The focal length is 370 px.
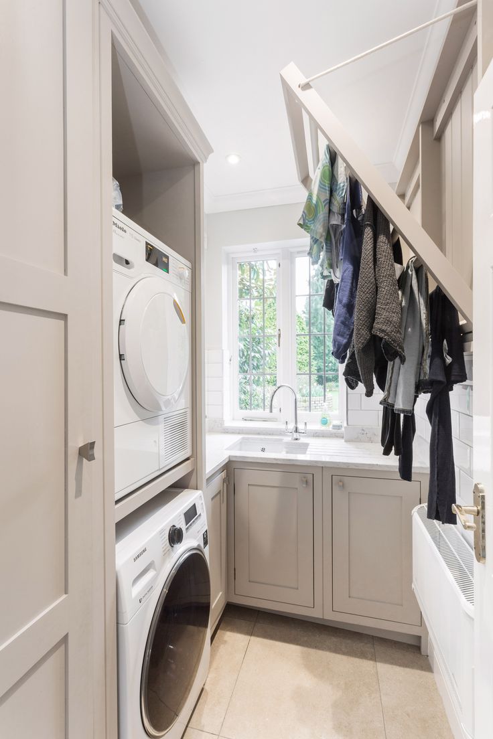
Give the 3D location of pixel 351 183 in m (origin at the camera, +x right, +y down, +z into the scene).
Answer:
(0.34, -0.59, 1.17)

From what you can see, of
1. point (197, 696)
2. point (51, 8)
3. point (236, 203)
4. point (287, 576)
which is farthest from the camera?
point (236, 203)

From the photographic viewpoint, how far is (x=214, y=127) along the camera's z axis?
1.96 metres

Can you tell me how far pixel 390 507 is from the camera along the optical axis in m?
1.80

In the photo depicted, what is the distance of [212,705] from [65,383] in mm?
1521

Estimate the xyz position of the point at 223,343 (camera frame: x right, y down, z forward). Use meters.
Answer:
(-0.19, -0.21, 2.96)

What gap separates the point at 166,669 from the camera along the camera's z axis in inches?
43.8

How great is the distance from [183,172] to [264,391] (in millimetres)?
1832

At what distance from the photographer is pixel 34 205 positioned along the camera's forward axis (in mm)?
702

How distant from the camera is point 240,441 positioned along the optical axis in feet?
8.55

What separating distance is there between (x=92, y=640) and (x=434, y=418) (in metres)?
1.08

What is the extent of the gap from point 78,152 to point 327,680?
7.00 ft

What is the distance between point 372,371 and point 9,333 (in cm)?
90

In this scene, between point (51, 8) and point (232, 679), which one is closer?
point (51, 8)

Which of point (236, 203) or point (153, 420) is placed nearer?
point (153, 420)

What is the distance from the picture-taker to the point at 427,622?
4.08 ft

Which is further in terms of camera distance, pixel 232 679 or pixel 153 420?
pixel 232 679

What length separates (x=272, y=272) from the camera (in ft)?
9.87

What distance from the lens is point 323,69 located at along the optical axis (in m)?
1.59

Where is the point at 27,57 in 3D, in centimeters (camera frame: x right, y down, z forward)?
(-41, -58, 68)

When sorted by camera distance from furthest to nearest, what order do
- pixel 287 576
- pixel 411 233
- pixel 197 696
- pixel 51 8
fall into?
pixel 287 576 → pixel 197 696 → pixel 411 233 → pixel 51 8

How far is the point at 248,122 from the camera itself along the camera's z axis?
75.2 inches

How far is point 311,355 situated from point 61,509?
236 centimetres
